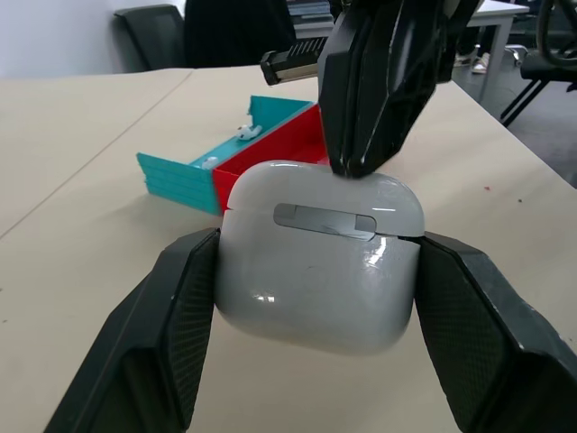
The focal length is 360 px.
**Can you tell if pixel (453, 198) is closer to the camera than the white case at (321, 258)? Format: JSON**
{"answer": false}

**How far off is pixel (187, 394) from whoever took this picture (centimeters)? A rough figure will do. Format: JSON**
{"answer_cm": 7}

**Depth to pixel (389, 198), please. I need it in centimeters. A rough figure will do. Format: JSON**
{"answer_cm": 9}

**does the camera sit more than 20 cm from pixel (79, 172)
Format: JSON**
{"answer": true}

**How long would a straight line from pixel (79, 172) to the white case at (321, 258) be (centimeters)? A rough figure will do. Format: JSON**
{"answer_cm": 38}

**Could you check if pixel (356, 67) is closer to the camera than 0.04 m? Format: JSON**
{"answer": false}

